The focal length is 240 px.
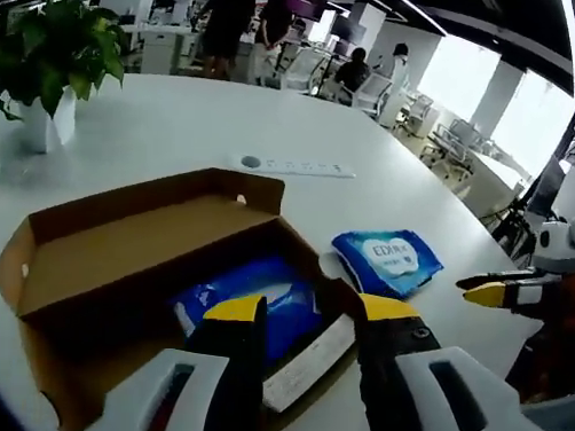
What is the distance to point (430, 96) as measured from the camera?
13.707 feet

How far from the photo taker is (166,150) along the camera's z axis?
0.423 metres

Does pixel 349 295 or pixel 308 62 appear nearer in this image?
pixel 349 295

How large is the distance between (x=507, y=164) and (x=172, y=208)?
4.993m

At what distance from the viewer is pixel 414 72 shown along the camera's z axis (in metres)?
4.373

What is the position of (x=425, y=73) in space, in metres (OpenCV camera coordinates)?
(3.135, -3.217, 4.192)

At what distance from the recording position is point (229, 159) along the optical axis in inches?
18.25

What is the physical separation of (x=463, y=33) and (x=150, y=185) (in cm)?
628.3

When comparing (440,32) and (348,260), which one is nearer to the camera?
(348,260)

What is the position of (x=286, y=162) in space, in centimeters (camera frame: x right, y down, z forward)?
(-0.2, -11.5, 51.8)

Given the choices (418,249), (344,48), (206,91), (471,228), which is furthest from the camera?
(344,48)

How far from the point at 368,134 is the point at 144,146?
75.9cm

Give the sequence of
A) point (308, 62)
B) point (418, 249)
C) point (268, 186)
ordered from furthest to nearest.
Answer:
1. point (308, 62)
2. point (418, 249)
3. point (268, 186)

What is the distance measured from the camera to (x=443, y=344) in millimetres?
274

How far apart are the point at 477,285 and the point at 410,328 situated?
0.887ft

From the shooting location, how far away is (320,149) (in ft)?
2.026

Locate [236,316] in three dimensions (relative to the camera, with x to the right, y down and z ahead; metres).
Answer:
(-0.021, 0.041, 0.090)

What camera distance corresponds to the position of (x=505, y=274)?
0.222 metres

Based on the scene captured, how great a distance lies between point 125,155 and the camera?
376 millimetres

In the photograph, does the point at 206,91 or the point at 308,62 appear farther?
the point at 308,62

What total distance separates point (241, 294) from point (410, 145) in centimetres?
438.7

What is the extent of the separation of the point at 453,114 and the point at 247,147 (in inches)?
198.88

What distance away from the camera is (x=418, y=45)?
4.144m
